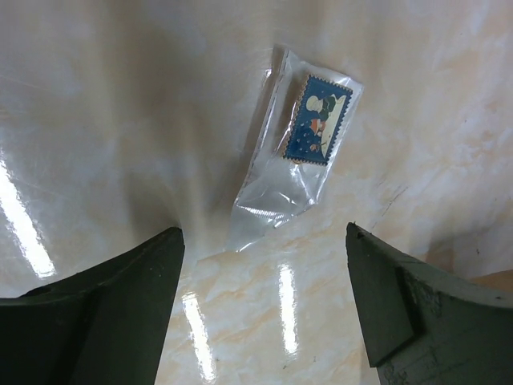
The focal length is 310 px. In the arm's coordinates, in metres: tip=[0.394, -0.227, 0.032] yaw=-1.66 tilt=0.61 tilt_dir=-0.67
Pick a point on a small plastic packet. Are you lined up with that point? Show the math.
Small plastic packet: at (313, 99)
Spot straight below the gripper: (252, 220)
Error right in the picture ≈ 0.028 m
Error up in the picture ≈ 0.060 m
Picture right, in the arm's axes = (cos(yaw), sin(yaw)) = (cos(-1.66), sin(-1.66)) = (-0.089, -0.996)
Picture up, in the arm's axes = (-sin(yaw), cos(yaw)) = (0.996, -0.089)
Move = error right × picture right + error up × picture up = 0.028 × (-0.089, -0.996) + 0.060 × (0.996, -0.089) = (0.057, -0.033) m
Target = tip + move = (0.394, -0.227) + (0.057, -0.033) = (0.451, -0.260) m
Length of the move = √(0.057² + (-0.033)²) = 0.066 m
Lined up (within 0.02 m)? 0.066 ≥ 0.02, so no
